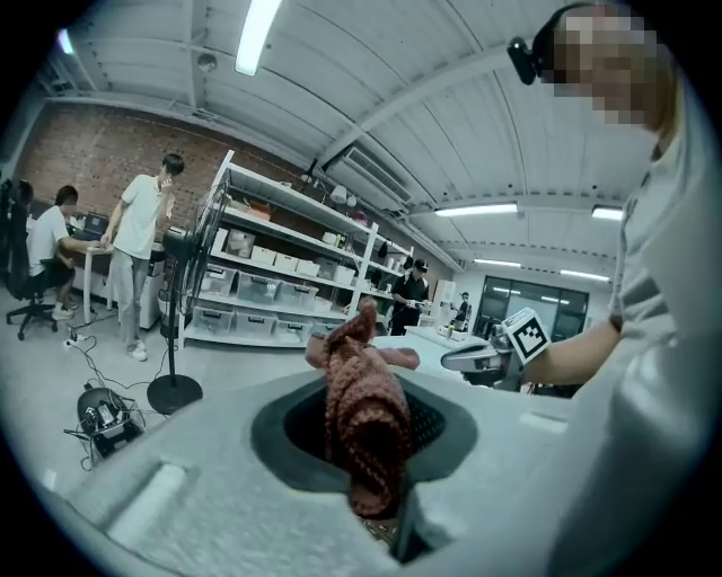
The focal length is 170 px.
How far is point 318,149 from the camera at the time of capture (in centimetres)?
216.3

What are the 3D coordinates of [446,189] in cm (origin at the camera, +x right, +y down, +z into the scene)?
(138.1, -153.6, 239.1)

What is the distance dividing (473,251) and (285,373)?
5062 millimetres

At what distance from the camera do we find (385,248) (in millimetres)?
2552

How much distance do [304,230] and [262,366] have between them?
1879 mm

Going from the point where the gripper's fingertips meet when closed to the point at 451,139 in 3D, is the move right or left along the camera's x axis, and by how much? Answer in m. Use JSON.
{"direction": "right", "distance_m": 1.009}

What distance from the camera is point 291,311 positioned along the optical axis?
73.39 inches

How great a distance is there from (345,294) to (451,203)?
96.24 inches

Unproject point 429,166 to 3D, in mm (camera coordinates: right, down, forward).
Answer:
(950, -1649, 2002)

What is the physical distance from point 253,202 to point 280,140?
1.445 metres

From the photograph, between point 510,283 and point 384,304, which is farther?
point 510,283

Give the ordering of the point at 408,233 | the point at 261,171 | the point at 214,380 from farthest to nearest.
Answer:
the point at 408,233 > the point at 261,171 > the point at 214,380

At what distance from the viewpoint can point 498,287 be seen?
4.784 m

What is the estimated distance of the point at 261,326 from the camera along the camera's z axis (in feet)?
5.535

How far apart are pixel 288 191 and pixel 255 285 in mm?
1056

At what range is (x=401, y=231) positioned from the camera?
3800mm

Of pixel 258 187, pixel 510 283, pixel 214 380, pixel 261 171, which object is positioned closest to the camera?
pixel 214 380

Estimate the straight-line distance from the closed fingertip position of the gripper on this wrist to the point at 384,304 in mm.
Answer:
3098

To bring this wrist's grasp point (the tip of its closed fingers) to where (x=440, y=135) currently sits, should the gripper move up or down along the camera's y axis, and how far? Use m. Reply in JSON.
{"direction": "up", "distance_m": 1.718}

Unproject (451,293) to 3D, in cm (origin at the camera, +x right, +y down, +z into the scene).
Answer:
(287.4, 29.4, 501.7)

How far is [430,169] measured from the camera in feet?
6.775

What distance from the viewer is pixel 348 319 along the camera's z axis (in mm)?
2366

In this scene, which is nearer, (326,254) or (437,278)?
(326,254)

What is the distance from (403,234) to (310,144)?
2.670 meters

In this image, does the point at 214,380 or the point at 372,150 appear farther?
the point at 372,150

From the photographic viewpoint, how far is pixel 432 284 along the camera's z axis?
5126mm

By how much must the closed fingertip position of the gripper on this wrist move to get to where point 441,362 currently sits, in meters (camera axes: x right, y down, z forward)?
(0.144, 0.094, 0.177)
